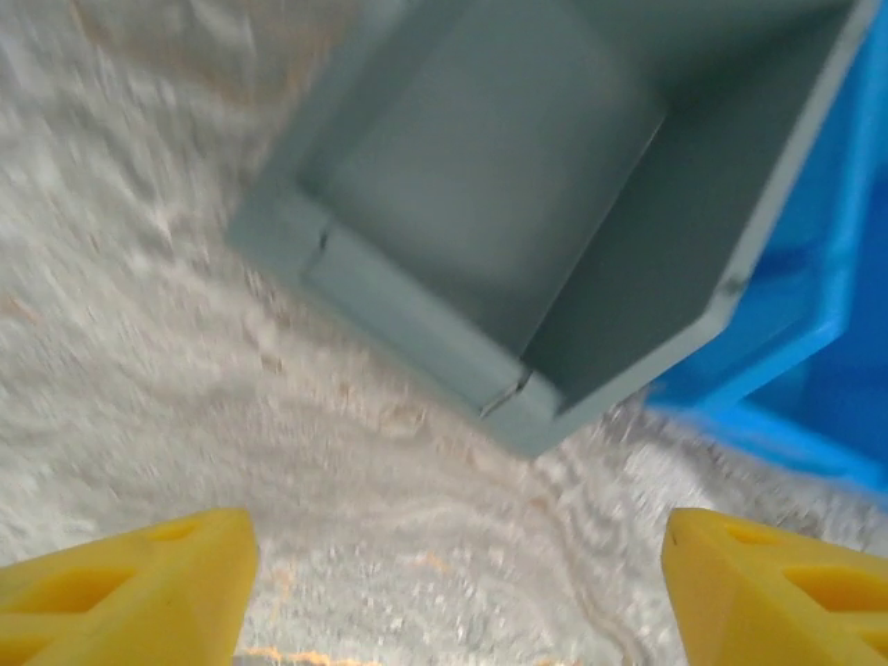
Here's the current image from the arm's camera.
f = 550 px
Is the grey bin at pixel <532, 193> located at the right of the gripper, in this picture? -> Yes
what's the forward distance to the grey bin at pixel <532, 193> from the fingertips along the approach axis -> Roughly 0.230 m
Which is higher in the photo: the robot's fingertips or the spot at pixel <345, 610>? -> The robot's fingertips
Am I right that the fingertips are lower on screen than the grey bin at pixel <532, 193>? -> Yes
